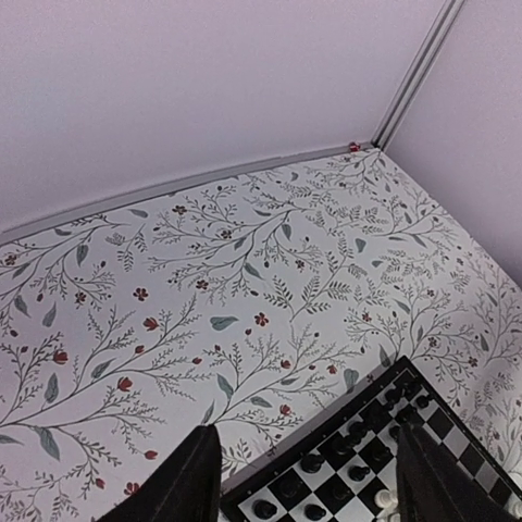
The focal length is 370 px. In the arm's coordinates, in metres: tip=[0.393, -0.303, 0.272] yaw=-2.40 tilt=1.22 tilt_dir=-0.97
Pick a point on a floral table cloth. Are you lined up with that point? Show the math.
Floral table cloth: pixel (232, 303)
Going straight down, the gripper lands at: (207, 501)
Offset right in the picture ~ 0.000 m
Offset up in the picture ~ 0.221 m
Picture right, in the arm's axes = (cos(yaw), sin(yaw)) = (cos(-2.40), sin(-2.40)) = (-0.737, -0.675)
Picture up, in the arm's axes = (-sin(yaw), cos(yaw)) = (0.675, -0.737)
Move = offset right * picture right + offset up * picture up = 0.000 * (-0.737, -0.675) + 0.221 * (0.675, -0.737) = (0.149, -0.163) m
Target = tip + move = (0.393, -0.303) + (0.149, -0.163) = (0.542, -0.466) m
Distance to move = sqrt(0.149**2 + (-0.163)**2) = 0.221 m
Lined up (within 0.02 m)? 0.221 >= 0.02, so no
